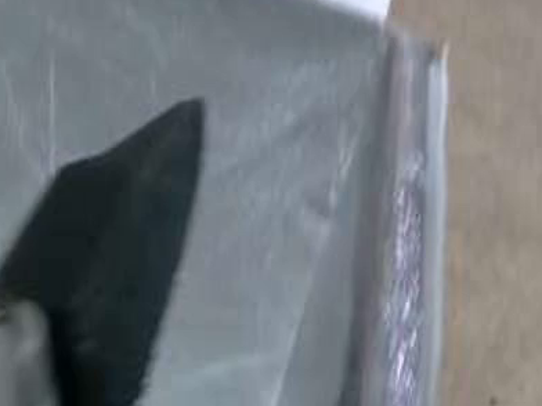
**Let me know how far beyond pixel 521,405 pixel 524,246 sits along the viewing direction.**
about 8.1 centimetres

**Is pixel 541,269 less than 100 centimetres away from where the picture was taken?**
yes

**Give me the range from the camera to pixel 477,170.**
about 55.3 centimetres

